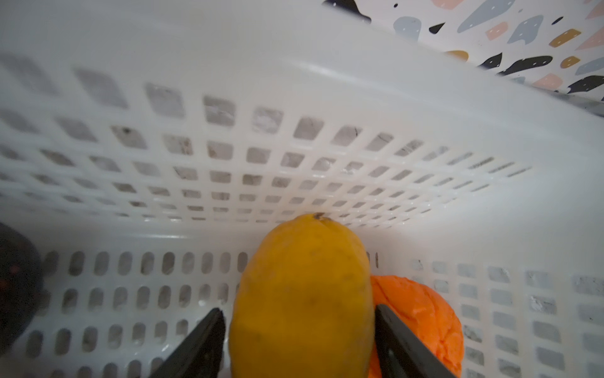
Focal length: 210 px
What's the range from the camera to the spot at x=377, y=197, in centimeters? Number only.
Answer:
9.4
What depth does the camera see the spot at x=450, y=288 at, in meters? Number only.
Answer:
0.122
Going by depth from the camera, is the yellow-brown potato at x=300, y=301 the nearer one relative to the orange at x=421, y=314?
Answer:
yep
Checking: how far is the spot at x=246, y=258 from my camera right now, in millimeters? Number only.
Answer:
125
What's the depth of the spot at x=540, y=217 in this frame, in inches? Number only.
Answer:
3.6
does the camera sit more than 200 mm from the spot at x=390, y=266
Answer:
nope
